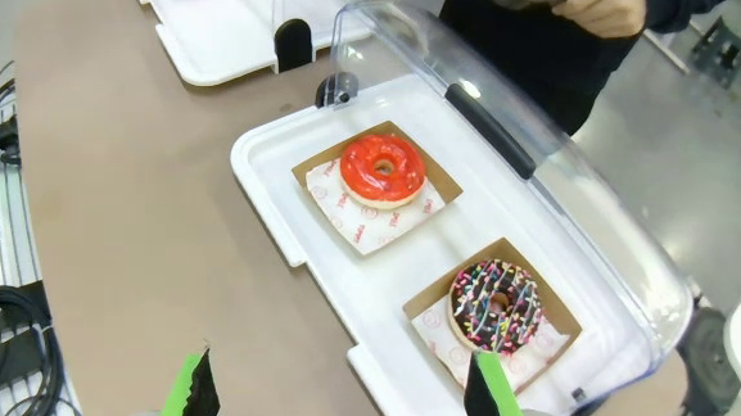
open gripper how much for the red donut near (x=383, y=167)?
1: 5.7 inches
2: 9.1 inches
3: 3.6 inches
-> 3
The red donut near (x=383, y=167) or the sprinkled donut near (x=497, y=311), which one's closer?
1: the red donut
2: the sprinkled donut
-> 2
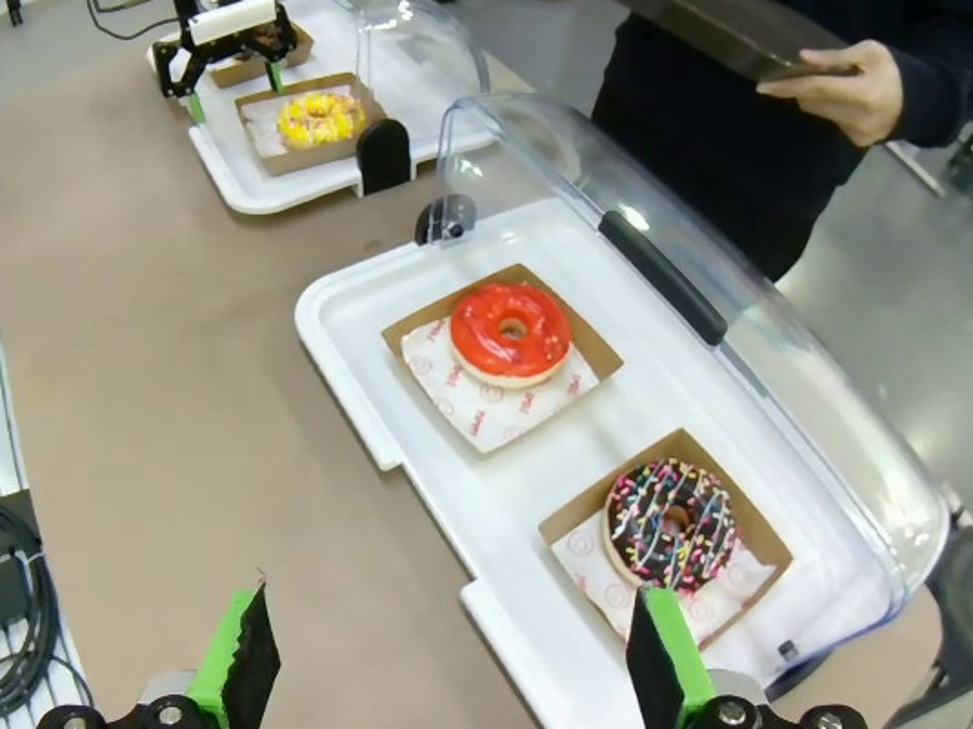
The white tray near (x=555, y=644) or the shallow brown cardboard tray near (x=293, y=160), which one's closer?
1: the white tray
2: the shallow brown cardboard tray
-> 1
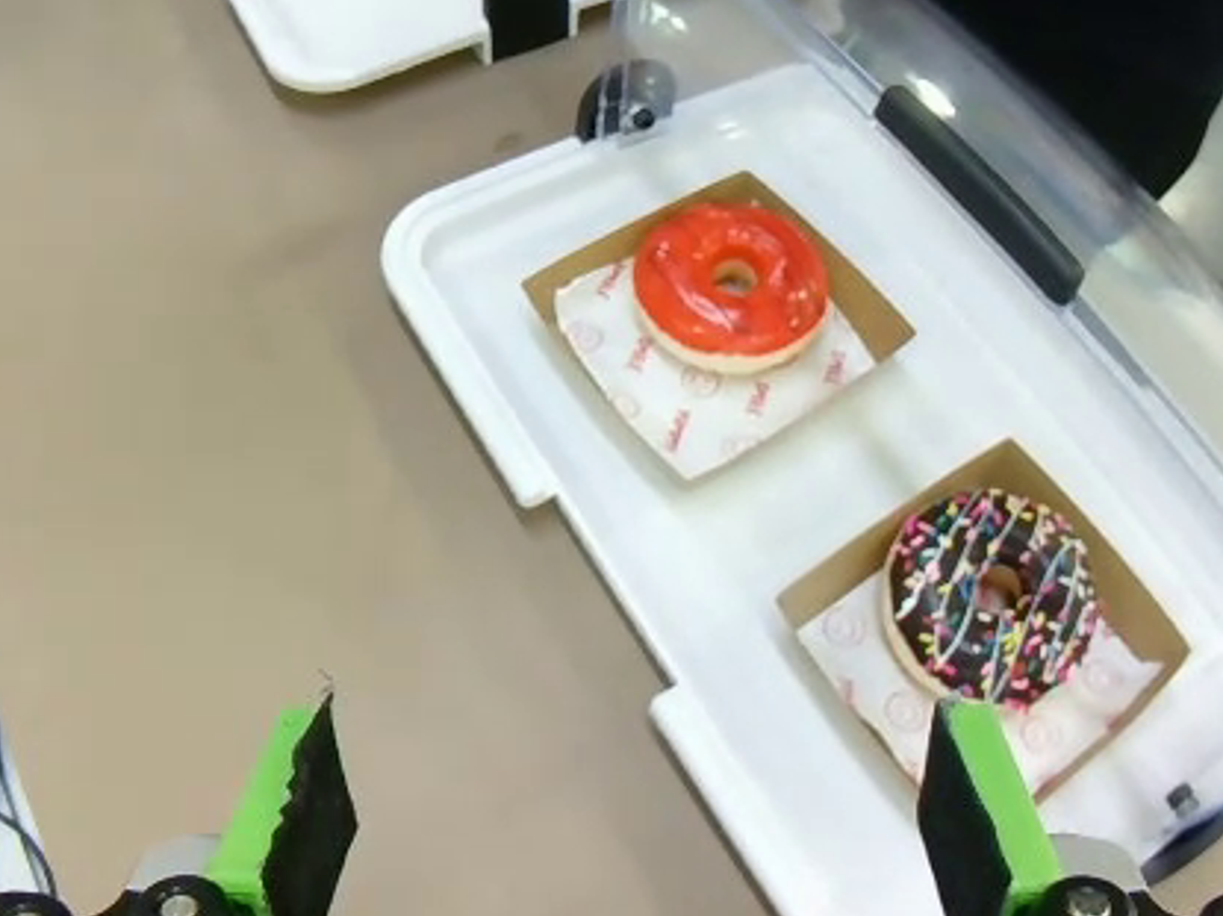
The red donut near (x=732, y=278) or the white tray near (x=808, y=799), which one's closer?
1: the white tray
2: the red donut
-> 1
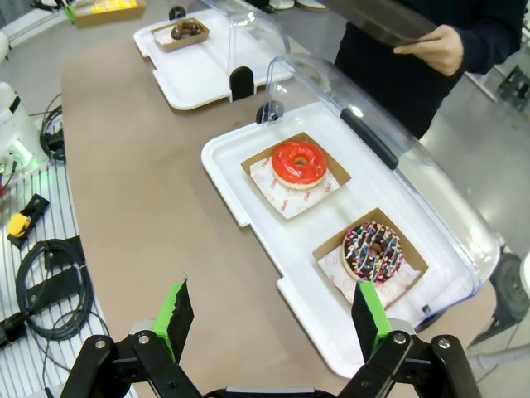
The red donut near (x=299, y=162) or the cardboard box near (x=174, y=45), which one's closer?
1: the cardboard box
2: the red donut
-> 2
